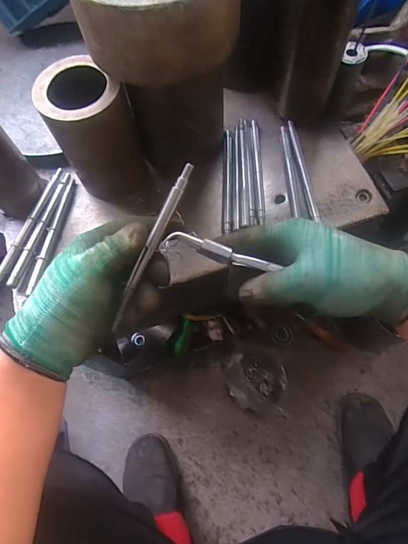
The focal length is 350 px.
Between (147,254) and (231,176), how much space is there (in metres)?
0.19

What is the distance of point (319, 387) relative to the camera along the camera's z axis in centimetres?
77.2

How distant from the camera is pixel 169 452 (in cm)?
72.9

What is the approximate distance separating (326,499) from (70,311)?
2.259ft

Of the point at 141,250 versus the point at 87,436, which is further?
the point at 87,436

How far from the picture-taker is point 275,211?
435 millimetres

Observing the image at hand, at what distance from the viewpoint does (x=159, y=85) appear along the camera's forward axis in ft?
1.11

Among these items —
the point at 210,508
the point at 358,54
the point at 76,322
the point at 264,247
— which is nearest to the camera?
the point at 76,322

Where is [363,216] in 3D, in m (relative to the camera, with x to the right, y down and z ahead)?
(0.192, -0.066, 0.426)

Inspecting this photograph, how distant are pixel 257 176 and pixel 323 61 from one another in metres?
0.14

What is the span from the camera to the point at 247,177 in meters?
0.45

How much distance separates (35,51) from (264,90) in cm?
36.5

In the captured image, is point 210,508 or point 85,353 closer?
point 85,353

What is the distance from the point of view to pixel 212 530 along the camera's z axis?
2.236ft

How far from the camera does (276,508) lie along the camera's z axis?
69.0 cm

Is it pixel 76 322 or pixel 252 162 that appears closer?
pixel 76 322

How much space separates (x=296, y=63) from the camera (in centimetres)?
42.0

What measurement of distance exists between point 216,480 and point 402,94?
2.494 ft

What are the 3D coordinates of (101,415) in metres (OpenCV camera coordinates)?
(-0.224, 0.312, 0.769)

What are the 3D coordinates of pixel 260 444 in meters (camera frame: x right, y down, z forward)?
(0.118, 0.359, 0.735)

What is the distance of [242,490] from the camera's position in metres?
0.70

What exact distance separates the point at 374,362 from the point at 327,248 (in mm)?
644

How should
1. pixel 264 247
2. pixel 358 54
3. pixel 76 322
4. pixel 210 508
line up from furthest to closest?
pixel 210 508 > pixel 358 54 > pixel 264 247 > pixel 76 322
